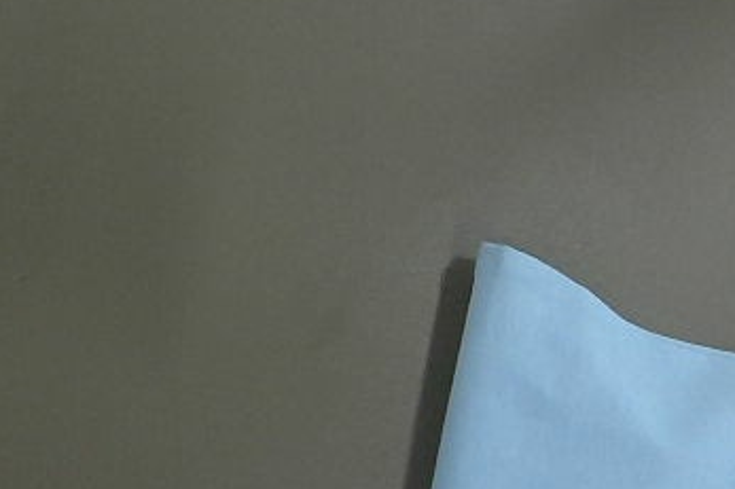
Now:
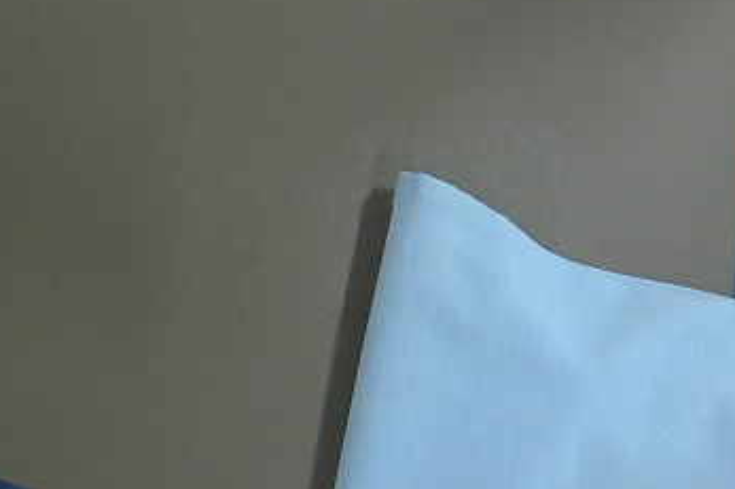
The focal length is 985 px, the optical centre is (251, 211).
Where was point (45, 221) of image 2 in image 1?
[132, 291]
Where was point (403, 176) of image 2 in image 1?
[486, 247]
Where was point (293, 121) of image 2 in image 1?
[374, 190]
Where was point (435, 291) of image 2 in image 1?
[517, 364]
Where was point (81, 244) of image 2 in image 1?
[167, 314]
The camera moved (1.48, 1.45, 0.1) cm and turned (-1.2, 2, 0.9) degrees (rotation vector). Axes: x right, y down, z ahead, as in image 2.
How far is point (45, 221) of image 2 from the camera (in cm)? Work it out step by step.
In image 1: (132, 291)
Lens distortion: small
With the camera's turn undone = (132, 291) rotated by (1.2, -2, -0.9) degrees = (98, 273)
Parallax in x = 98 − 45 = 53 px
Pixels from centre = 98 − 251 = -153 px
Depth = (focal length × move right − pixels from centre × move ahead) / parallax = (985 × 1.48 − (-153) × 0.1) / 53 = (1457.8 − (-15.3)) / 53 = 1473.1 / 53 = 27.8 cm
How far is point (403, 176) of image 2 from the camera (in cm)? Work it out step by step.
In image 1: (486, 247)
Lens distortion: small
With the camera's turn undone = (486, 247) rotated by (1.2, -2, -0.9) degrees = (450, 223)
Parallax in x = 450 − 403 = 47 px
Pixels from centre = 450 − 251 = 199 px
Depth = (focal length × move right − pixels from centre × move ahead) / parallax = (985 × 1.48 − 199 × 0.1) / 47 = (1457.8 − 19.9) / 47 = 1437.9 / 47 = 30.6 cm
